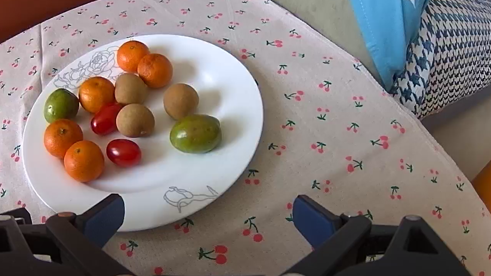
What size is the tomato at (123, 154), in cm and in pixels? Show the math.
Real span ≈ 2.0 cm
Opposite edges: (123, 139), (123, 167)
Span in the image = 167 − 139 = 28 px
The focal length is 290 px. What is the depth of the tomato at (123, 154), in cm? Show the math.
Depth = focal length × real span ÷ span in the image = 290 × 2.0 ÷ 28 = 20.7 cm
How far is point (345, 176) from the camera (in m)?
0.192
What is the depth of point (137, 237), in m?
0.175
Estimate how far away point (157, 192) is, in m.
0.184
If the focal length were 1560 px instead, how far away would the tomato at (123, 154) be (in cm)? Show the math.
Depth = focal length × real span ÷ span in the image = 1560 × 2.0 ÷ 28 = 111.4 cm
